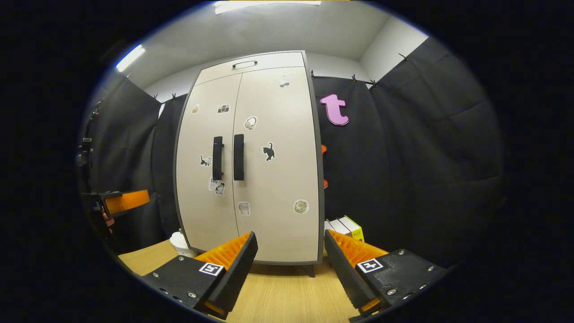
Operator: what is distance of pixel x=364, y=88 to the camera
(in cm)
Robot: 95.0 centimetres.
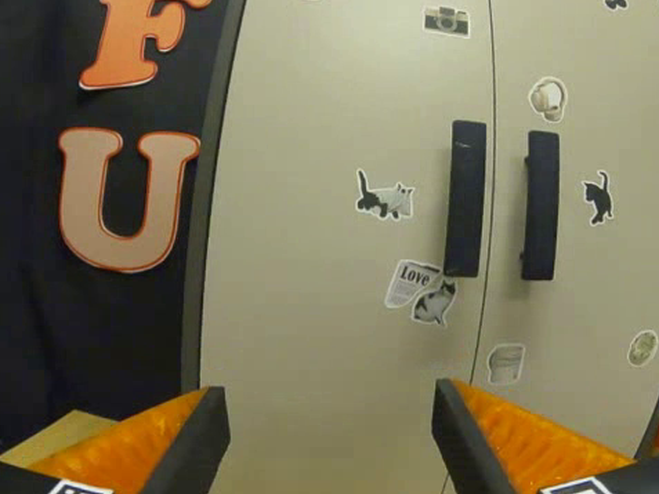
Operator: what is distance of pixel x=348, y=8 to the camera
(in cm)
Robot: 37.9 centimetres.
